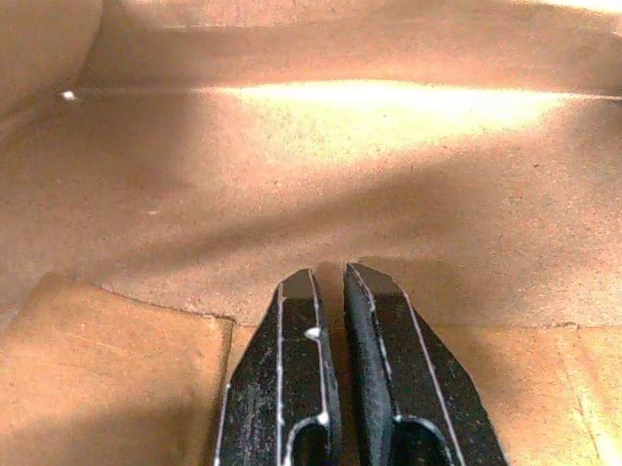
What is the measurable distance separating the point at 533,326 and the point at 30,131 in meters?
0.140

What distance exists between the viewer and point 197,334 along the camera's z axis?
96 mm

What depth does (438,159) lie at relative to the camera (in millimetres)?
128

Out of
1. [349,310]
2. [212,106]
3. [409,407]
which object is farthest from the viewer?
[212,106]

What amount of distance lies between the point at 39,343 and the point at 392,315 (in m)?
0.071

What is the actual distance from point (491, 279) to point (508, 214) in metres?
0.021

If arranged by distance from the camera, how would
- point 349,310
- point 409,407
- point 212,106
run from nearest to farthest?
1. point 409,407
2. point 349,310
3. point 212,106

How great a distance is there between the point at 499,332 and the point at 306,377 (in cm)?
5.5

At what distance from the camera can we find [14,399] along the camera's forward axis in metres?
0.080

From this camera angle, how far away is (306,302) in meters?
0.079

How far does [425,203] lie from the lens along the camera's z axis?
4.78 inches

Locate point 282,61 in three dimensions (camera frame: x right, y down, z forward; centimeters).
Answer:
(-0.8, -5.1, 13.2)

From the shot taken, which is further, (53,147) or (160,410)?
(53,147)

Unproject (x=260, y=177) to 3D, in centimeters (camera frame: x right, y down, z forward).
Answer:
(-1.4, -1.5, 12.3)

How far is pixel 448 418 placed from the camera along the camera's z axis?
62mm

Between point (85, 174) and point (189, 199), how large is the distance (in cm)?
3.0

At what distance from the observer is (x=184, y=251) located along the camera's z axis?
0.108m

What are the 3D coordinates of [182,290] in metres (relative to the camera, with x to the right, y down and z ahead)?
(-0.030, 0.013, 0.102)

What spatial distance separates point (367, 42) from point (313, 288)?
0.267ft

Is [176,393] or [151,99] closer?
[176,393]

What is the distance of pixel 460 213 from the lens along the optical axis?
120mm

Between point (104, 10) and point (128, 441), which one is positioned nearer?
point (128, 441)

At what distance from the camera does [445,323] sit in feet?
0.343
